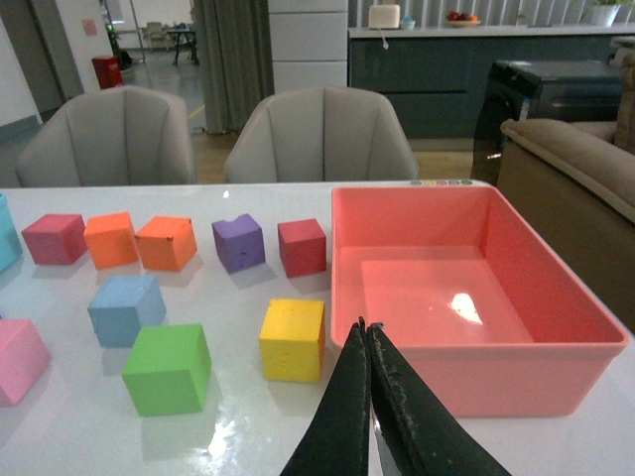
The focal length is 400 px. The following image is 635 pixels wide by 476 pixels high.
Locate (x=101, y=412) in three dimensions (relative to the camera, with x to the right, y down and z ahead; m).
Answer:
(-0.218, 0.171, 0.394)

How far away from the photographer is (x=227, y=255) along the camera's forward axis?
573 millimetres

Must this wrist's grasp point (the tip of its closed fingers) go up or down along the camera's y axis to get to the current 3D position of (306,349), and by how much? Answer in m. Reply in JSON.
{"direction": "down", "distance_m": 0.083}

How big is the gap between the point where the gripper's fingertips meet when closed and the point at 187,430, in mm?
345

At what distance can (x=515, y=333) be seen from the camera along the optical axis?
471mm

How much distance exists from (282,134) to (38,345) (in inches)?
30.62

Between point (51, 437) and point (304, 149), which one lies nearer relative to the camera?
point (51, 437)

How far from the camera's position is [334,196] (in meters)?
0.583

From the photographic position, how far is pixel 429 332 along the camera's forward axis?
1.569 feet

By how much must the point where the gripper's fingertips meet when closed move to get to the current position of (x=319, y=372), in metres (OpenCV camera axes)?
(-0.006, 0.111, 0.306)

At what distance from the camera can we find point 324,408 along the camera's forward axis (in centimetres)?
7.0

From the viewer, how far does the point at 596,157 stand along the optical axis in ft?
3.993

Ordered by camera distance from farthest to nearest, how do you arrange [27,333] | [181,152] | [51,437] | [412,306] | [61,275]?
[181,152], [61,275], [412,306], [27,333], [51,437]

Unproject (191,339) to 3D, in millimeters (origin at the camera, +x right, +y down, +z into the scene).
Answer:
(-123, 94, 384)

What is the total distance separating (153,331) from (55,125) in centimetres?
91.4

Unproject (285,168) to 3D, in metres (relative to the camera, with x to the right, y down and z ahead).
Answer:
(-0.091, -0.205, 1.083)

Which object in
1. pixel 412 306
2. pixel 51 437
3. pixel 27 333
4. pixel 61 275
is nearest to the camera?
pixel 51 437

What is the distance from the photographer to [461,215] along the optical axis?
60.9cm

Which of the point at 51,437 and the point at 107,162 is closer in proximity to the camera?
the point at 51,437

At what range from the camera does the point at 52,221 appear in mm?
613

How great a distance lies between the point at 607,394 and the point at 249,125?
0.904 meters

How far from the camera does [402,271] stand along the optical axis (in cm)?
58.5

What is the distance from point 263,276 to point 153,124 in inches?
26.27

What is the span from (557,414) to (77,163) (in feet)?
3.904

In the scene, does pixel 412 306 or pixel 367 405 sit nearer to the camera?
pixel 367 405

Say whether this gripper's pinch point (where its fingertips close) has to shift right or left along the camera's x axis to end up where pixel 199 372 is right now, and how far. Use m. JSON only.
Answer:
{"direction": "left", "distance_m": 0.125}

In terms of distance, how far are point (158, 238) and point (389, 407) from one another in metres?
0.553
